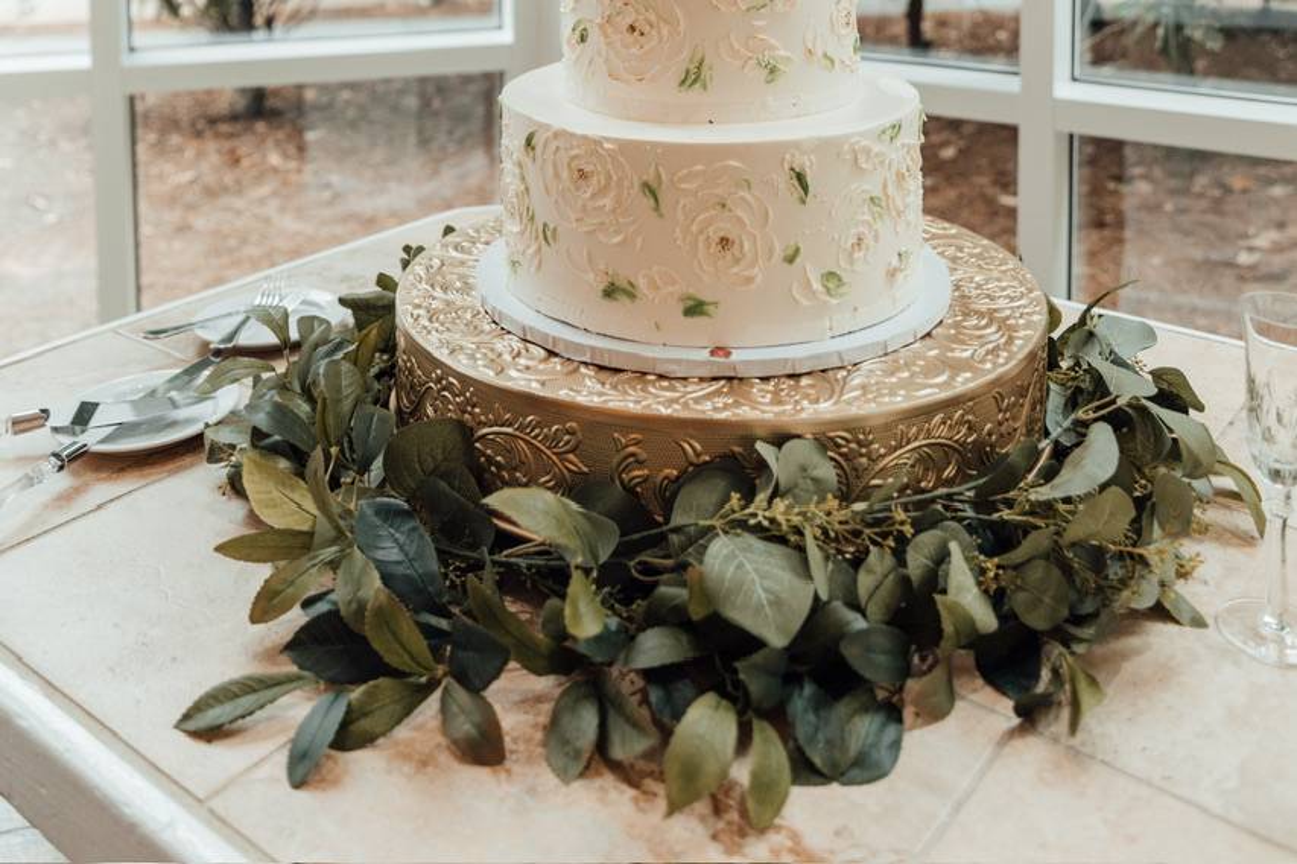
<question>how big is the white cake board lengthwise</question>
<answer>About 0.27 metres</answer>
<question>Give an estimate of the overall length of the gold cake stand.</question>
<answer>About 0.38 metres</answer>
<question>I'm curious how long the greenery garland is.</question>
<answer>About 0.56 metres</answer>
